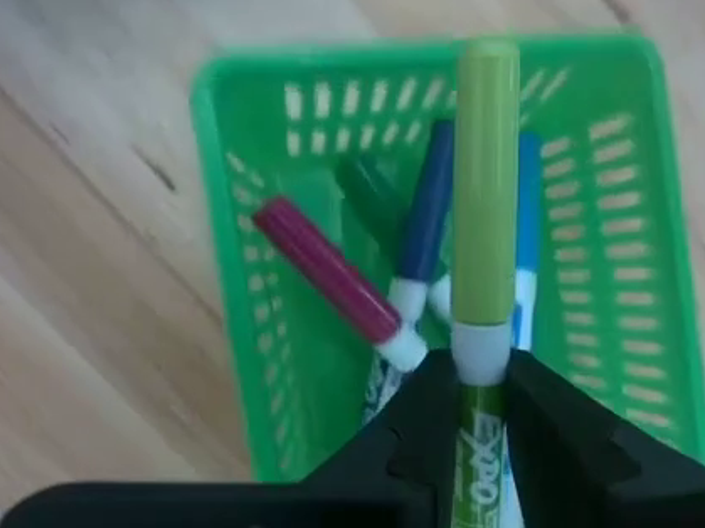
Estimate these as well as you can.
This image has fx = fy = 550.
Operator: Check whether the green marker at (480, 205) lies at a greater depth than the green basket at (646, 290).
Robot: no
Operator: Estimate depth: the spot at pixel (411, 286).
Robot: 15 centimetres
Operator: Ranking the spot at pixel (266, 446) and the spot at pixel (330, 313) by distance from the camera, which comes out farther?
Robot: the spot at pixel (330, 313)
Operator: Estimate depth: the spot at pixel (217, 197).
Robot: 12 centimetres
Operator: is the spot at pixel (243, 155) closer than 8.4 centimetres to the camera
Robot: no
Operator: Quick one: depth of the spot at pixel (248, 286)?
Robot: 12 centimetres
